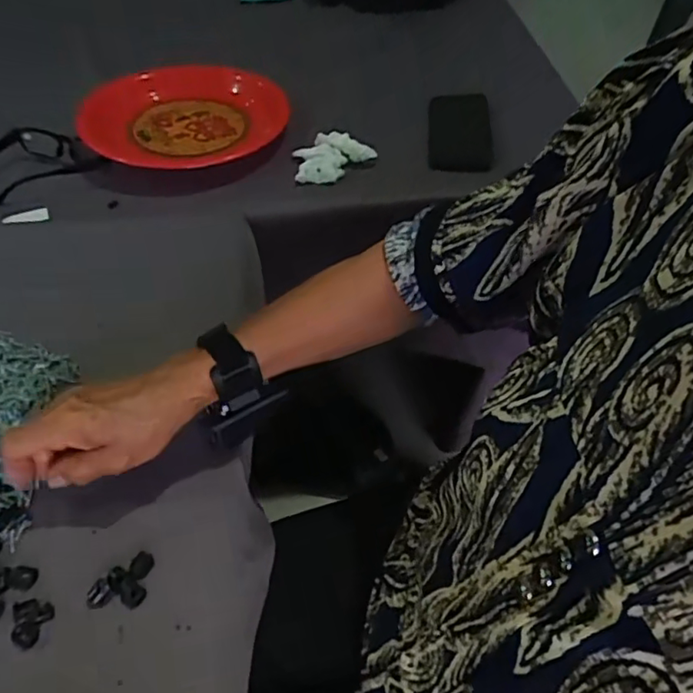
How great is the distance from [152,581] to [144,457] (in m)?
0.085

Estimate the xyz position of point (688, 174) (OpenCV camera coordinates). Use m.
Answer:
(0.133, -0.067, 0.230)

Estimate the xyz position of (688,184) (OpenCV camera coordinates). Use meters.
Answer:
(0.133, -0.063, 0.230)

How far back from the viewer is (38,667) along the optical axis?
371 mm

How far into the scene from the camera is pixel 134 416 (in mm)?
398

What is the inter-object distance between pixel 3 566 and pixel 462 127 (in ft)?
2.022

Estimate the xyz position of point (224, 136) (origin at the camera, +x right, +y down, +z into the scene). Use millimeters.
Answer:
(-154, -266, 751)

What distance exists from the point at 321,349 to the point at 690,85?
0.281m

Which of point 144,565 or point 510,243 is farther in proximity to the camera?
point 144,565

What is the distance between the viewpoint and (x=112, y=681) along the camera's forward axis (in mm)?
368

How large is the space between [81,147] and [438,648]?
69.6 cm

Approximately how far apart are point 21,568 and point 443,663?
0.950 ft

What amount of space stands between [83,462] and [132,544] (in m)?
0.067

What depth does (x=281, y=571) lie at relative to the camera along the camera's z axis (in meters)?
0.490

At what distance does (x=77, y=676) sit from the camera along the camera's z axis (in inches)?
14.51

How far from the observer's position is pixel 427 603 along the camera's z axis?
1.150ft

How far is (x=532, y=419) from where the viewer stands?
0.273 metres

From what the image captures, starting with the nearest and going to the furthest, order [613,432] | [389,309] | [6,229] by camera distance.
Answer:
1. [613,432]
2. [389,309]
3. [6,229]

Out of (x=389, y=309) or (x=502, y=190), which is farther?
(x=389, y=309)

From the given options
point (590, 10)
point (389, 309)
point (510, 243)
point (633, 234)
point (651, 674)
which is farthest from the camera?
point (590, 10)

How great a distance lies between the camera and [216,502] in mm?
441

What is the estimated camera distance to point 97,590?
1.295 ft

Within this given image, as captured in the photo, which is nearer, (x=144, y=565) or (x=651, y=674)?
(x=651, y=674)
